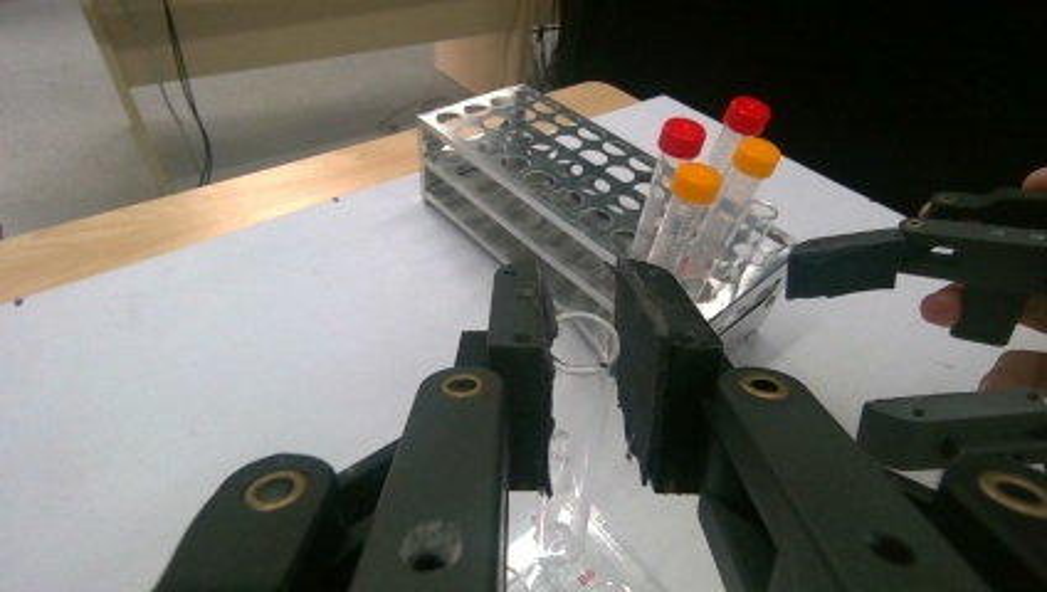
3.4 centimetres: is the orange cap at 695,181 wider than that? No
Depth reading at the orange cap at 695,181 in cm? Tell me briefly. It's about 23.6 centimetres away.
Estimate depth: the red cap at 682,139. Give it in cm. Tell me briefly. Depth: 24.9 centimetres.
